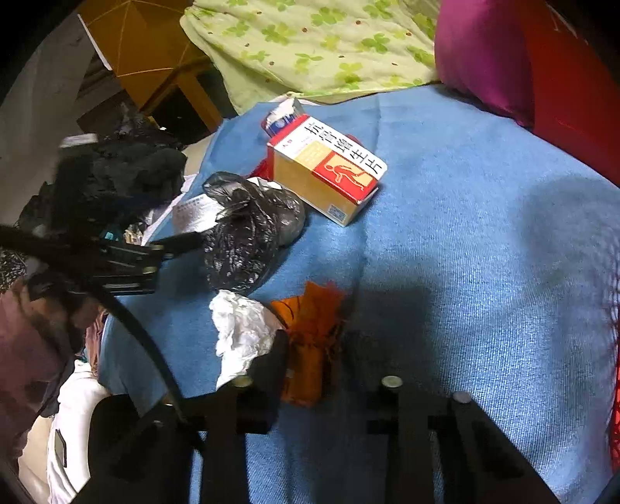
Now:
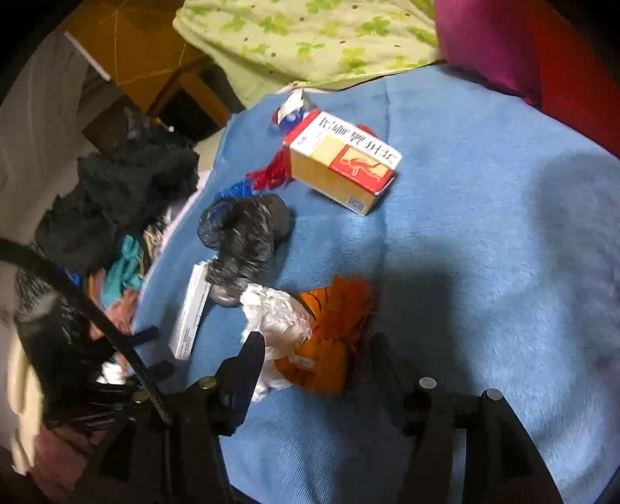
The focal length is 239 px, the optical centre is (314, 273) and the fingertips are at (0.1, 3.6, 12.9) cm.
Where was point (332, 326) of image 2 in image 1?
[307, 332]
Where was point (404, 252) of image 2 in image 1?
[384, 265]
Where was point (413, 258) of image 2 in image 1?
[393, 271]
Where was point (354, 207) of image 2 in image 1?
[334, 217]
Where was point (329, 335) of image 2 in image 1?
[304, 340]
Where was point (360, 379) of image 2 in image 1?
[336, 386]
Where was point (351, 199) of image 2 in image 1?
[332, 208]
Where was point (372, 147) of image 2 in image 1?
[358, 156]
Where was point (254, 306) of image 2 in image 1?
[225, 314]
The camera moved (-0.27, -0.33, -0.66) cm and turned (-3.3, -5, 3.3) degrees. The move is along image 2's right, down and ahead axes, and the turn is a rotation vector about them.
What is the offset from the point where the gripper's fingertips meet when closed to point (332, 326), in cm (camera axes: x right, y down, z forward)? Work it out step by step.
Match in image 1: (307, 332)
Lens distortion: small
Corrected for the turn = (307, 332) rotated by (3.3, 5, -3.3) degrees = (331, 317)
Shift in y = 317 - 326 = -9 px, too small to triangulate
Estimated depth ≈ 12.6 cm
Right of the camera = (x - centre x) × depth / focal length = (332 - 314) × 12.6 / 239 = 0.9 cm
Down from the camera = (y - centre y) × depth / focal length = (326 - 273) × 12.6 / 239 = 2.8 cm
From the fingertips = (right, down, depth) - fingertips = (0.9, 2.8, 12.6) - (0.1, 3.6, 12.9) = (0.8, -0.8, -0.3) cm
Between the fingers? yes
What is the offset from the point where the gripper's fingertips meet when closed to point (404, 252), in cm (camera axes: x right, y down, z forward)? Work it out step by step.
Match in image 1: (384, 265)
Lens distortion: small
Corrected for the turn = (384, 265) rotated by (3.3, 5, -3.3) degrees = (407, 246)
Shift in y = 246 - 252 = -6 px, too small to triangulate
Estimated depth ≈ 15.2 cm
Right of the camera ≈ 6.1 cm
Down from the camera ≈ -1.4 cm
From the fingertips = (right, down, depth) - fingertips = (6.1, -1.4, 15.2) - (0.1, 3.6, 12.9) = (6.0, -5.0, 2.3) cm
Between the fingers? no
